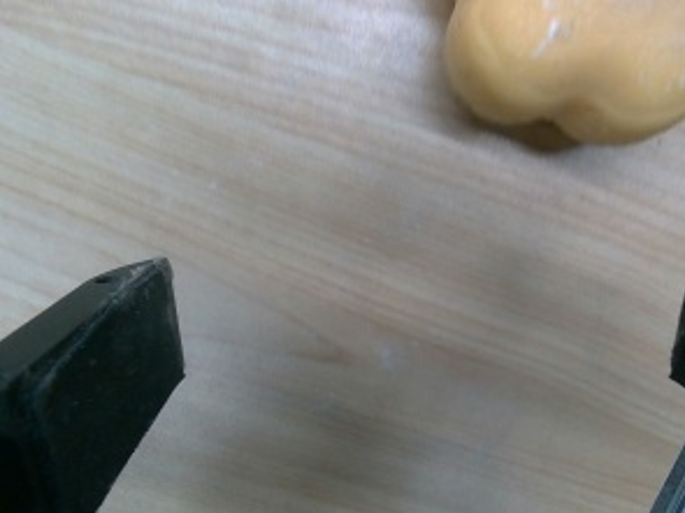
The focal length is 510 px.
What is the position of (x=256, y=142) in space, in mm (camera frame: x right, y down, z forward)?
(-20, -27, 121)

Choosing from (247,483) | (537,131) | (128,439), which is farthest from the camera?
(247,483)

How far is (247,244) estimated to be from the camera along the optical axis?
0.126 meters

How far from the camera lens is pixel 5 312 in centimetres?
13.2

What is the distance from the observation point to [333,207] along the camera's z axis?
0.123 m

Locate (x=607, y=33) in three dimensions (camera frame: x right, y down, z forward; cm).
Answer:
(4.5, -3.8, 8.2)

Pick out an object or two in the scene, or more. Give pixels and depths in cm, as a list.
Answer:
- lumpy yellow-orange soap bar [604, 52]: 8.3 cm

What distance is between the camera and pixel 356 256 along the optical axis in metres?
0.125

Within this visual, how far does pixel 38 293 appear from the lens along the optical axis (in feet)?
0.429

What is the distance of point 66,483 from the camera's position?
0.064 meters

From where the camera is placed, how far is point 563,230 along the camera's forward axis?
0.398 feet

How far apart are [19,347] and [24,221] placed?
7.4cm

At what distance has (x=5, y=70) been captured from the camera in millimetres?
121

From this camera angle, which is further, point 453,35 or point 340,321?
point 340,321

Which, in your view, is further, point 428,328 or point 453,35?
point 428,328

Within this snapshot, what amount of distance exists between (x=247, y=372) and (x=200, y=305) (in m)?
0.021

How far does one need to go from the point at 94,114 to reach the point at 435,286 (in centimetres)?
9.0

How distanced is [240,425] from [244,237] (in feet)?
0.164
